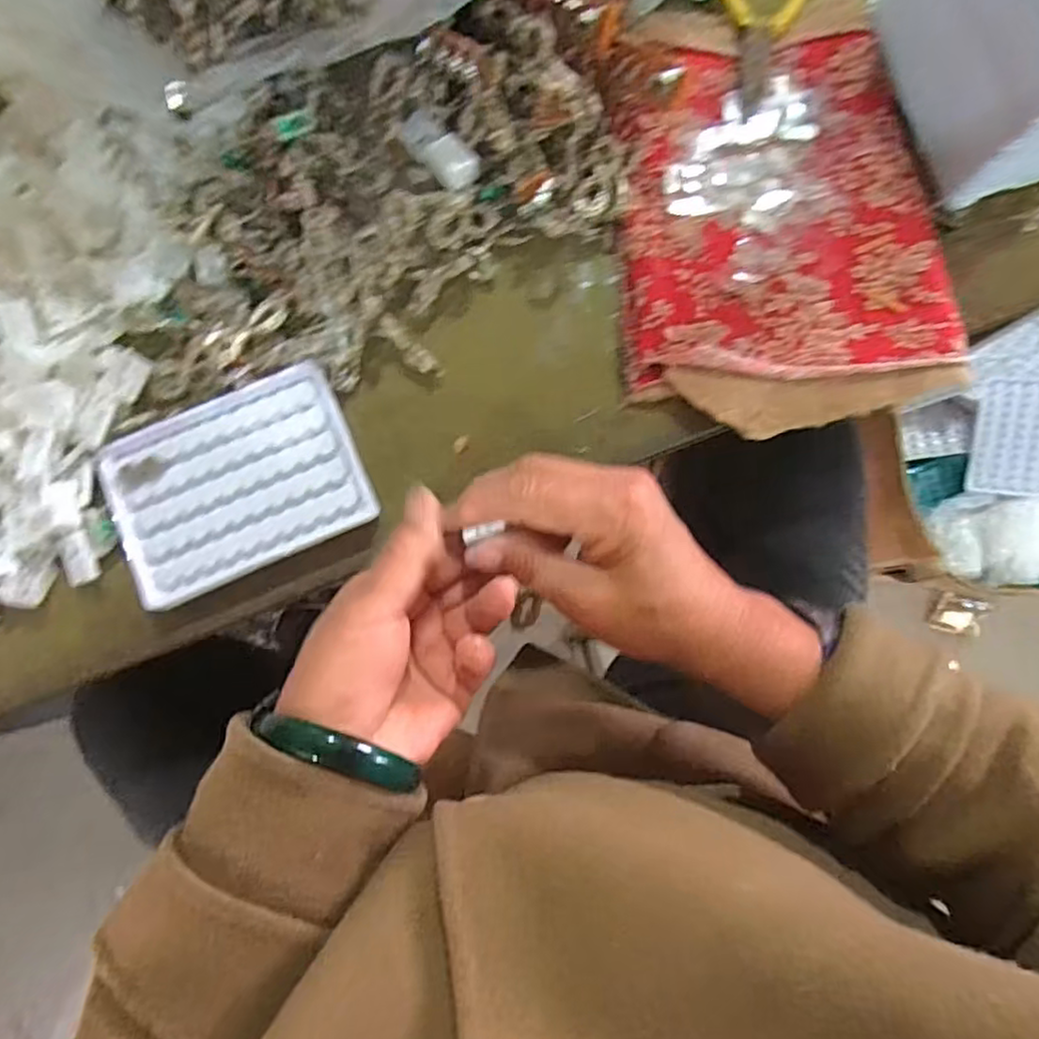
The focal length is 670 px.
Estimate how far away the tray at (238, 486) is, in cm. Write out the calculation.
Edge pixels: (117, 533), (351, 434)
Actual size ~ 13.8 cm
Size in the image = sqrt((351 - 117)**2 + (533 - 434)**2) = 254 px
Distance from the camera = focal length * actual size / size in the image = 670 * 13.8 / 254 = 36.4 cm
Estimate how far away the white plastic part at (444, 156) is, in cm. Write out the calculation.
Edge pixels: (406, 119), (473, 183)
Actual size ~ 5.1 cm
Size in the image = sqrt((473 - 406)**2 + (183 - 119)**2) = 93 px
Distance from the camera = focal length * actual size / size in the image = 670 * 5.1 / 93 = 36.7 cm
